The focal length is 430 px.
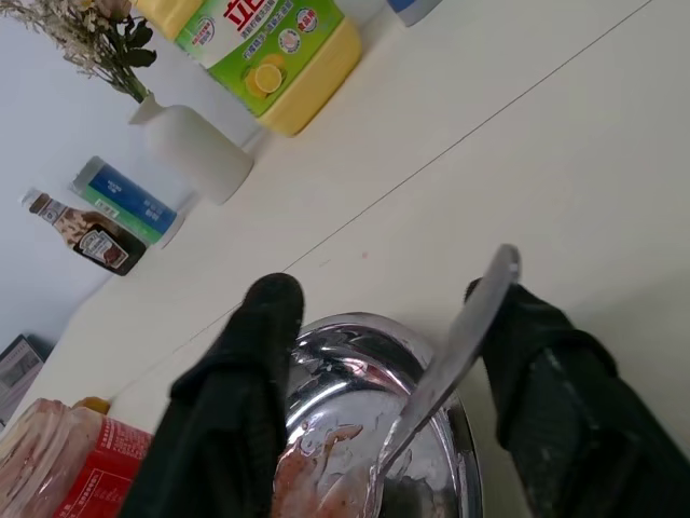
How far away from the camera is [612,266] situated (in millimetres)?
126

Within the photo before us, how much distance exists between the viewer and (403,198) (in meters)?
0.237

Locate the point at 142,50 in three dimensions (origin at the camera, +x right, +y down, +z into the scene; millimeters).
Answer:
(-206, -221, 443)

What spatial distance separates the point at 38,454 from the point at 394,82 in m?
0.334

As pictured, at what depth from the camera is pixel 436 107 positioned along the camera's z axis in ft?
0.895

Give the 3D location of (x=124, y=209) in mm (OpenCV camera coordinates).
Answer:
(-297, -70, 587)

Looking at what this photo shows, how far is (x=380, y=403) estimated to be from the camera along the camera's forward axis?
159mm

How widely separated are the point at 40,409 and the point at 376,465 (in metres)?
0.158

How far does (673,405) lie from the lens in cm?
9.5

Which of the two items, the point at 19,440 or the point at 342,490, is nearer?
the point at 342,490

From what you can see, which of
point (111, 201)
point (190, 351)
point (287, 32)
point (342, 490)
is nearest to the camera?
point (342, 490)

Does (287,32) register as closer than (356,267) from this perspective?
No

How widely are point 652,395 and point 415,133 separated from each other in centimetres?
20.8

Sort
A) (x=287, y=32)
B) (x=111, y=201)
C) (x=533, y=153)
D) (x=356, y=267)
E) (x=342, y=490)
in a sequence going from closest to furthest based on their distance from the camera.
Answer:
(x=342, y=490)
(x=533, y=153)
(x=356, y=267)
(x=287, y=32)
(x=111, y=201)

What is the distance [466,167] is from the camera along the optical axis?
0.211m

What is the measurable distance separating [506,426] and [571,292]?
0.219 feet

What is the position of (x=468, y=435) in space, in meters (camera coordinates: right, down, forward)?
(0.032, 0.043, 0.105)

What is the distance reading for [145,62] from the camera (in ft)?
1.477

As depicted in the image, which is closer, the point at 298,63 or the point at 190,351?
the point at 190,351

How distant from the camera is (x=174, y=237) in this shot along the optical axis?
0.616 metres

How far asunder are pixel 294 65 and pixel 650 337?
0.399 meters

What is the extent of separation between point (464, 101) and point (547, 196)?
0.373 ft

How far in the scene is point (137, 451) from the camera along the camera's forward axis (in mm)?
209
